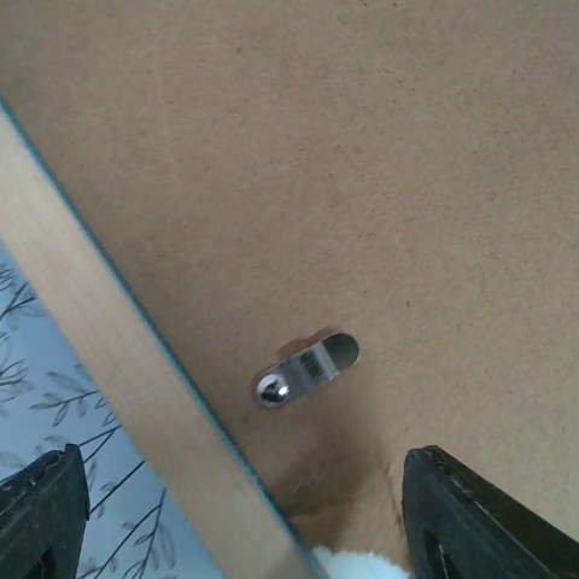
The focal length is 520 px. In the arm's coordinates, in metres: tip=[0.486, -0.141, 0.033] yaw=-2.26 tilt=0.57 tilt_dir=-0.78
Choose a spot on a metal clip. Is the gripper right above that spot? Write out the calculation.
Metal clip: at (328, 356)
Going straight down, the gripper lands at: (242, 471)
Error right in the picture ≈ 0.021 m
Error up in the picture ≈ 0.022 m
Picture right, in the arm's axes = (cos(yaw), sin(yaw)) = (cos(-2.26), sin(-2.26)) = (-0.636, -0.772)
Picture up, in the arm's axes = (-sin(yaw), cos(yaw)) = (0.772, -0.636)
Move = error right * picture right + error up * picture up = 0.021 * (-0.636, -0.772) + 0.022 * (0.772, -0.636) = (0.004, -0.030) m
New position = tip + move = (0.486, -0.141) + (0.004, -0.030) = (0.490, -0.171) m
Length of the move = sqrt(0.004^2 + (-0.030)^2) = 0.030 m
Lined up (within 0.02 m)? 0.030 >= 0.02, so no
